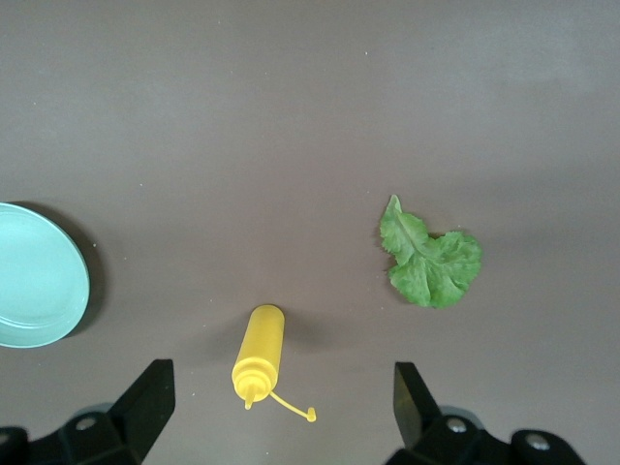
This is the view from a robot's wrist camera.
- camera depth of the leaf at column 431, row 263: 0.490m
- the spot at column 115, row 356 camera distance: 0.533m
- lens-to-spot at column 25, row 236 distance: 0.479m
